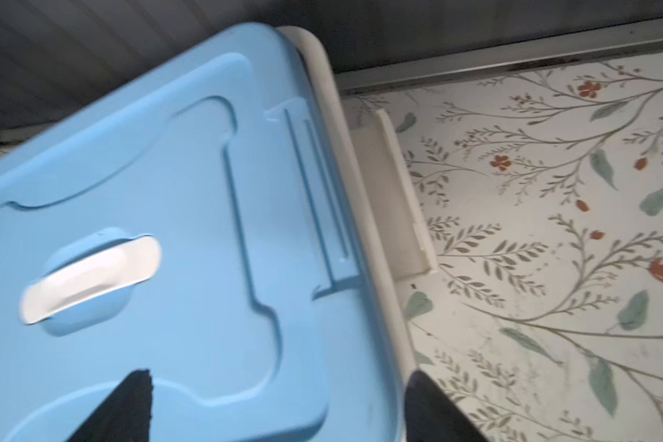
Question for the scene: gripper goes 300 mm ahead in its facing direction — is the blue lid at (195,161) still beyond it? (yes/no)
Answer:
no
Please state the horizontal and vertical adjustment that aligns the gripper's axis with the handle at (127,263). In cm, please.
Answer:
9 to the left / 5 down
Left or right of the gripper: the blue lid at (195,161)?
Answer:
left
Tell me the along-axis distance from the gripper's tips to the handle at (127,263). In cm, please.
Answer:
11
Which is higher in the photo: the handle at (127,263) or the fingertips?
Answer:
the handle at (127,263)
